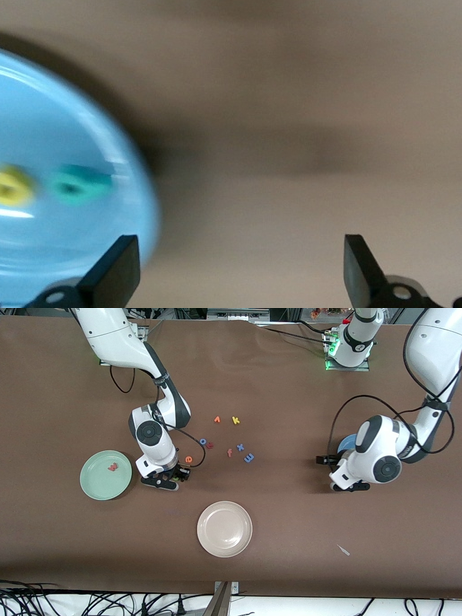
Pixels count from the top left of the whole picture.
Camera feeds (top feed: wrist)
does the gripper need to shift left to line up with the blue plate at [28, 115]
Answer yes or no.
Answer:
yes
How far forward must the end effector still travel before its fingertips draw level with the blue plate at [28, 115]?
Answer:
3.2 centimeters
